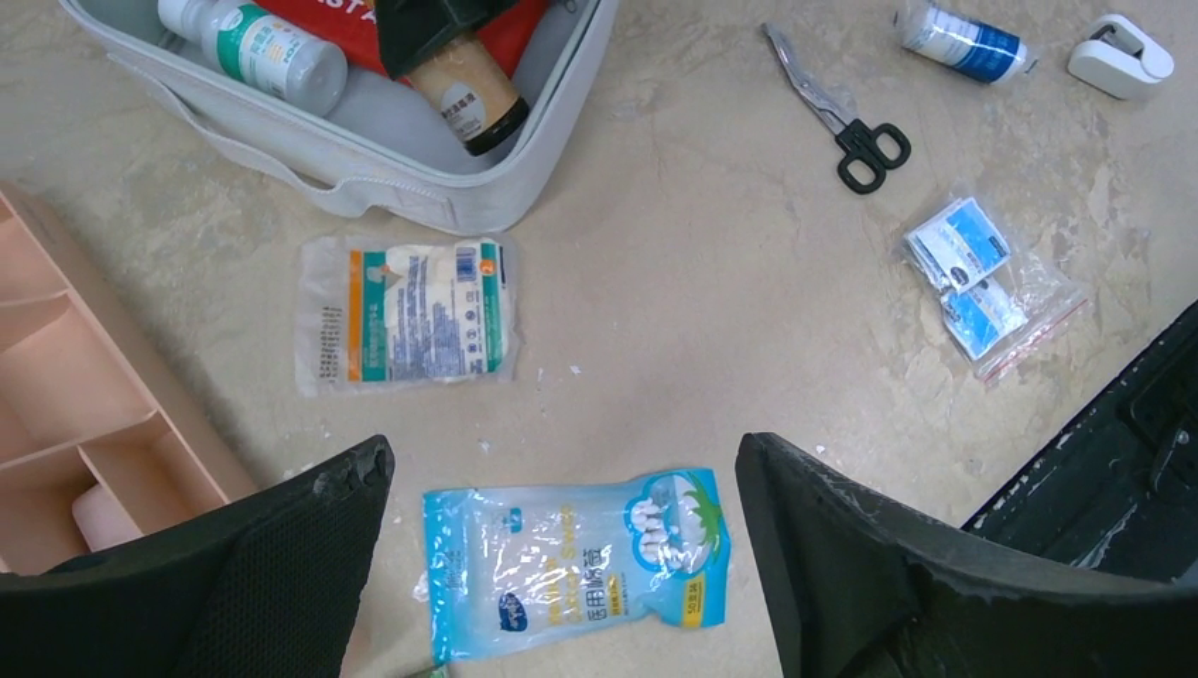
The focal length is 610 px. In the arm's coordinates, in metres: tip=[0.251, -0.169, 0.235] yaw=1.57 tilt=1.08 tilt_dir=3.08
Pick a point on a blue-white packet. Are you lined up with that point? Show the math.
Blue-white packet: pixel (560, 561)
Spot straight below the gripper: (551, 475)
Offset right in the image ≈ 0.006 m
Offset up in the image ≈ -0.047 m
Image right, in the arm's axes = (cos(yaw), sin(yaw)) = (cos(1.57), sin(1.57)) = (0.001, 1.000)
Image up, in the arm's axes = (-sin(yaw), cos(yaw)) = (-1.000, 0.001)
Move = offset right * image right + offset up * image up = 0.006 * (0.001, 1.000) + (-0.047) * (-1.000, 0.001) = (0.047, 0.006) m
New position = tip + move = (0.251, -0.169) + (0.047, 0.006) = (0.298, -0.163) m
Length of the move = sqrt(0.047^2 + 0.006^2) = 0.047 m
Lined up (within 0.02 m)? 0.047 >= 0.02, so no
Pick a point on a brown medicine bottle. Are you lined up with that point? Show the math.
Brown medicine bottle: pixel (464, 84)
Spot straight below the gripper: (551, 475)
Offset right in the image ≈ -0.053 m
Offset up in the image ≈ 0.201 m
Image right, in the arm's axes = (cos(yaw), sin(yaw)) = (cos(1.57), sin(1.57)) = (0.001, 1.000)
Image up, in the arm's axes = (-sin(yaw), cos(yaw)) = (-1.000, 0.001)
Move = offset right * image right + offset up * image up = -0.053 * (0.001, 1.000) + 0.201 * (-1.000, 0.001) = (-0.201, -0.053) m
New position = tip + move = (0.251, -0.169) + (-0.201, -0.053) = (0.050, -0.222) m
Length of the move = sqrt((-0.201)^2 + (-0.053)^2) = 0.208 m
Lined up (within 0.02 m)? 0.208 >= 0.02, so no
